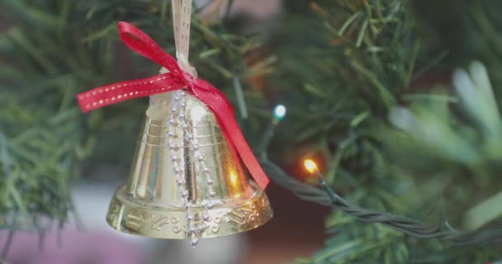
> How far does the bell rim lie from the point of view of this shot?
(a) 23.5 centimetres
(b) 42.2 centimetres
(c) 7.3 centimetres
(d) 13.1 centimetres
a
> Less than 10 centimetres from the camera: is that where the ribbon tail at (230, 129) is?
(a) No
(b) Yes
a
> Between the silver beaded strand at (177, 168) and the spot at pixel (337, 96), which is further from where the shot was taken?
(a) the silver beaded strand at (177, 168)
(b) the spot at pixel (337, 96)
b
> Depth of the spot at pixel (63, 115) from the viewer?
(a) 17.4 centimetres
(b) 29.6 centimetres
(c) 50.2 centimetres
b
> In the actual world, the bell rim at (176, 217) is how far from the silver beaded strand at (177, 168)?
1.4 centimetres
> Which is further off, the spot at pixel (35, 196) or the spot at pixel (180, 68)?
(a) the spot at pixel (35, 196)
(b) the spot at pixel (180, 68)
a
